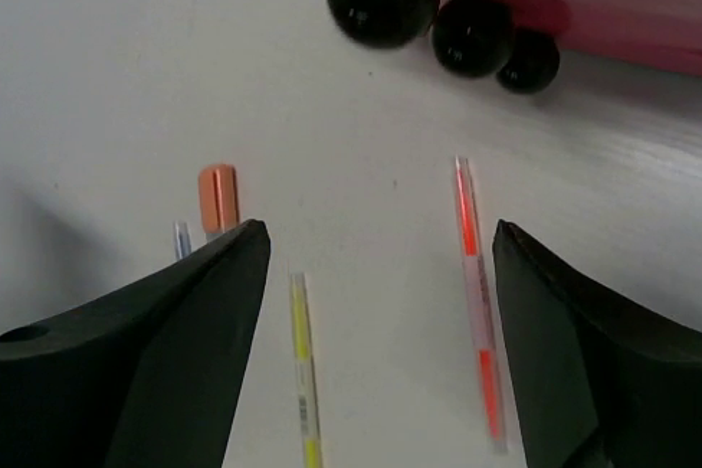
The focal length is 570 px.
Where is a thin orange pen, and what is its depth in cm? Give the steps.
Location: (472, 261)
Edges: (458, 157), (499, 449)
Size in the image = √((499 - 458)² + (449 - 157)²) = 295 px
Actual size ≈ 15.3 cm
Depth = focal length · actual size / size in the image = 570 · 15.3 / 295 = 29.6 cm
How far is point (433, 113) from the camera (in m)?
0.31
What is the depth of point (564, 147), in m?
0.28
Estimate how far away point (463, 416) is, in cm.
30.0
